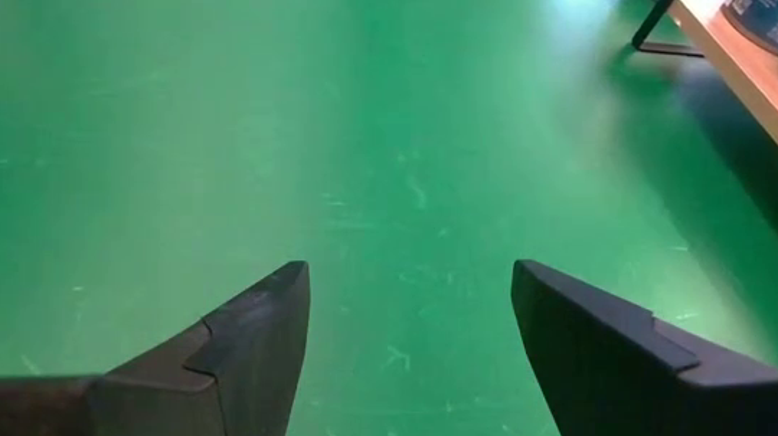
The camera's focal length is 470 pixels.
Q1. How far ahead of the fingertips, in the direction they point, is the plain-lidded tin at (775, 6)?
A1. approximately 21.2 centimetres

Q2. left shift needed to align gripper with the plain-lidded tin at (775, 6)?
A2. no

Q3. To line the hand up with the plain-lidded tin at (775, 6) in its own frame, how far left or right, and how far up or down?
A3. right: 23.6 centimetres / up: 6.7 centimetres

